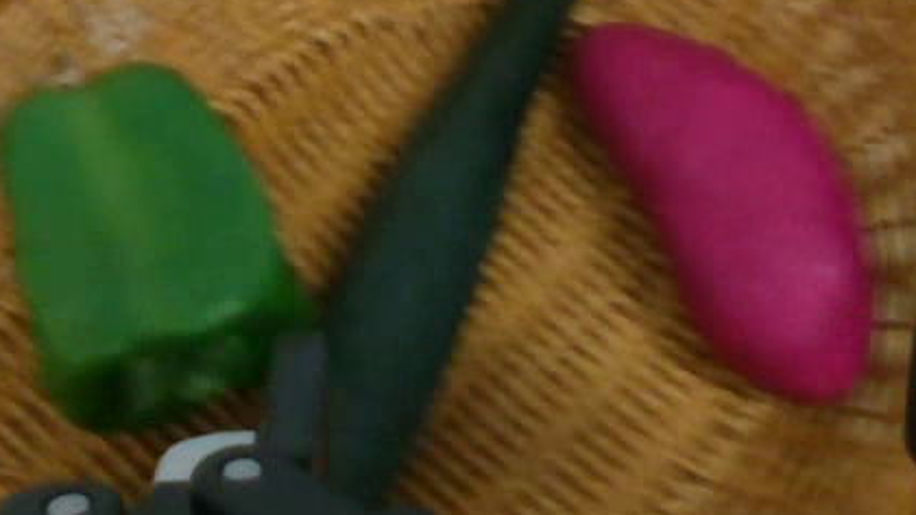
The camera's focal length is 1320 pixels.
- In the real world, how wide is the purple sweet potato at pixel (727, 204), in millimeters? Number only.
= 45
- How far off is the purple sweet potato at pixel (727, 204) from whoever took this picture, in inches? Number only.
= 11.9
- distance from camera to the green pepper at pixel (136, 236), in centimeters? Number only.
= 29.0
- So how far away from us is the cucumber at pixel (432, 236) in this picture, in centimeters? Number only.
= 31.4
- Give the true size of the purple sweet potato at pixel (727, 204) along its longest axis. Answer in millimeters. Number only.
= 101
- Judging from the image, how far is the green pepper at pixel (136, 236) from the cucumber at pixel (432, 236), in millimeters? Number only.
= 70
